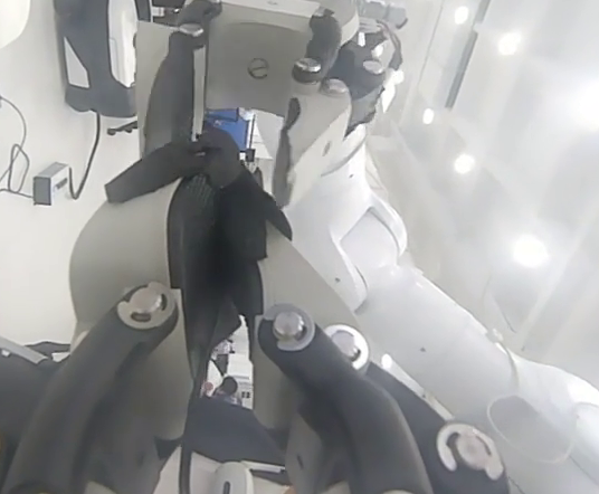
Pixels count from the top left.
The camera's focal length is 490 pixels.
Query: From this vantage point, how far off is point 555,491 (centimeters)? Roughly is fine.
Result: Point 555,491 sits about 48 centimeters away.
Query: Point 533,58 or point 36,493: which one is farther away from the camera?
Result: Point 533,58 is more distant.
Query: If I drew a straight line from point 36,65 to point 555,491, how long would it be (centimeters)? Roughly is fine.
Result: Looks like 212 centimeters.
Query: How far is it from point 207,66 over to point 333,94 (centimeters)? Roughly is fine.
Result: It's about 6 centimeters.
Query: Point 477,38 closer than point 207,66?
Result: no
